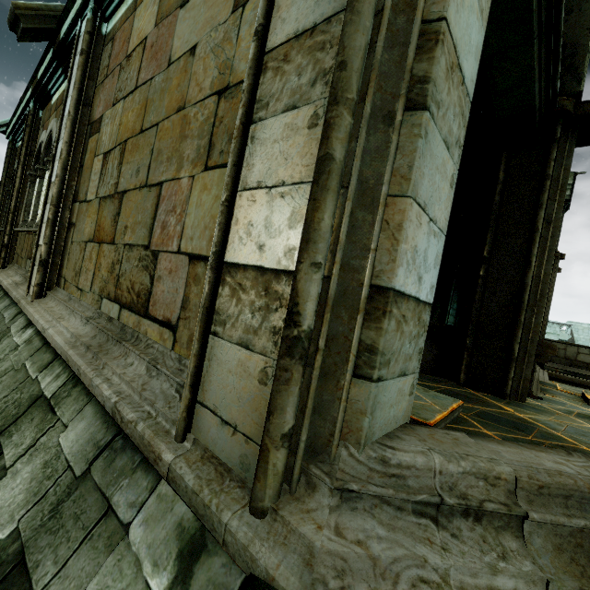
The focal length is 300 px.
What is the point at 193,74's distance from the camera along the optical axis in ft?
6.72

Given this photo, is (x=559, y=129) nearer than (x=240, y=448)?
No

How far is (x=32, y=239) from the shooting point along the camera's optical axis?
17.4 ft

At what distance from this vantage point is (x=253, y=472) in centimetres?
101

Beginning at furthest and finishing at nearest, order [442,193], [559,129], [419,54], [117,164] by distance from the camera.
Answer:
[559,129], [117,164], [442,193], [419,54]

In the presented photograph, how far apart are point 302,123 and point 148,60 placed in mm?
2542

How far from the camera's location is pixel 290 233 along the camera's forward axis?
1.04 meters

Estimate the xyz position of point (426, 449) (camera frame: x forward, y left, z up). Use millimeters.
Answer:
(1058, -471, -554)

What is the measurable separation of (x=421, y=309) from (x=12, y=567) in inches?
76.5

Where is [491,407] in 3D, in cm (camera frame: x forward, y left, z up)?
(329, -220, -126)

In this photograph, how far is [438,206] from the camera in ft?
3.93

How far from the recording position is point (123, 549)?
1.05 m

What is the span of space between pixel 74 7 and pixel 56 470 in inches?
230

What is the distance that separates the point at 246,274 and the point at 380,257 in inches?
20.2

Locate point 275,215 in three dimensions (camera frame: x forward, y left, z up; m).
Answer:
(1.11, 0.07, 0.30)

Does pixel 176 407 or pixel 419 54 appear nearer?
pixel 419 54

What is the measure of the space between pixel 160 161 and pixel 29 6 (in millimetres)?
4871

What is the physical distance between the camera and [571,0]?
395 centimetres

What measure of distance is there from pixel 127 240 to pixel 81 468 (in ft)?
5.54

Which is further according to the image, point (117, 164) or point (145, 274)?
point (117, 164)

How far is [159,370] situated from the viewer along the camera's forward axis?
5.53ft

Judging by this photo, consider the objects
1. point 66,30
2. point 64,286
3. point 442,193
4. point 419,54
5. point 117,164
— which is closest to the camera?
point 419,54

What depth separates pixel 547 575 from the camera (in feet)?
2.85
